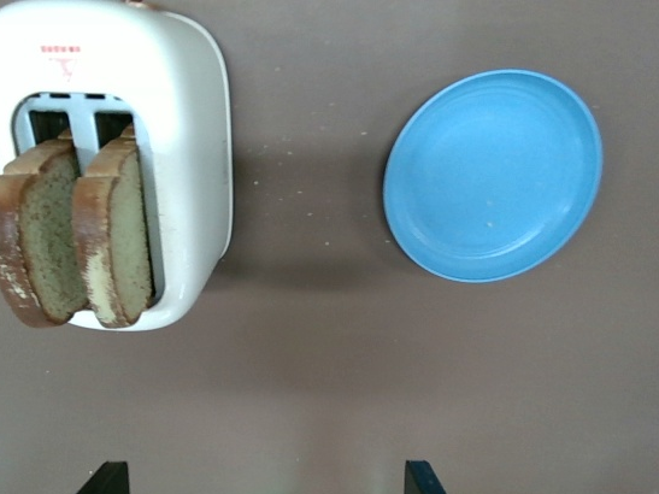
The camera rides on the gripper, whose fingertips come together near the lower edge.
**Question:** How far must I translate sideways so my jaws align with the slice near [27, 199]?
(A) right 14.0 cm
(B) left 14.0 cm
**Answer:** (B) left 14.0 cm

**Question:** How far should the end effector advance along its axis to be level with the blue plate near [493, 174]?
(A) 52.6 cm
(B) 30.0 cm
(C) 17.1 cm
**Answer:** (B) 30.0 cm

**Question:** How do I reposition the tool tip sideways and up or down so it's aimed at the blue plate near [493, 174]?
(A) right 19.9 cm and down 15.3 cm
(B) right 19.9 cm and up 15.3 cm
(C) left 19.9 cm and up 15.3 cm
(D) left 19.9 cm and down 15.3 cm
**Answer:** (B) right 19.9 cm and up 15.3 cm

